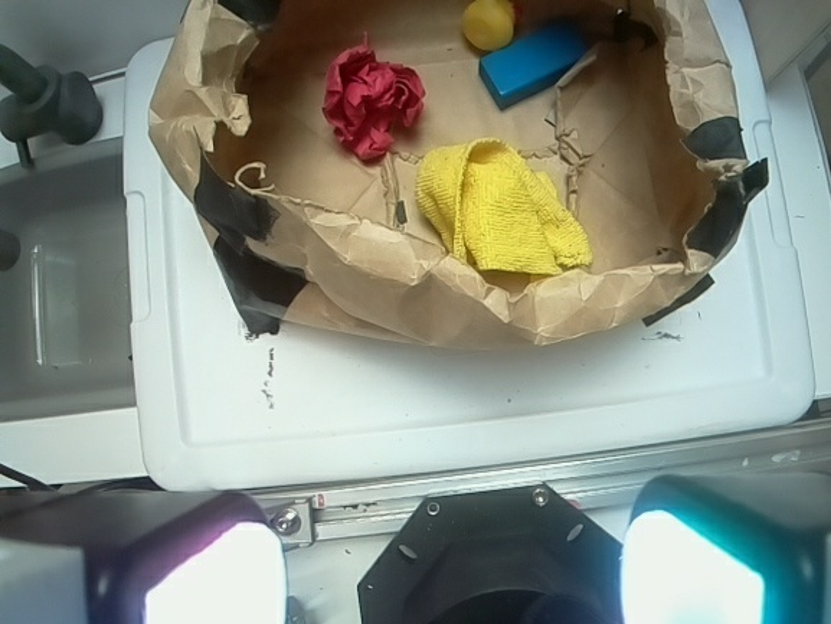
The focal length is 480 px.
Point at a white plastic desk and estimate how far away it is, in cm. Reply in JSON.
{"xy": [475, 388], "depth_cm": 28.3}
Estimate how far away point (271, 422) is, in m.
0.287
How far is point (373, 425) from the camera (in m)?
0.284
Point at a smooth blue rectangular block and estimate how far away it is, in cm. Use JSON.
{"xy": [536, 62], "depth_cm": 27.6}
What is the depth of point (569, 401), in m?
0.280
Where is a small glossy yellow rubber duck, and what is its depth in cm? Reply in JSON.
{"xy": [488, 22], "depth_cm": 26.5}
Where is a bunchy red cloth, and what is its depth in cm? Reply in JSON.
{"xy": [372, 98], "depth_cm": 24.7}
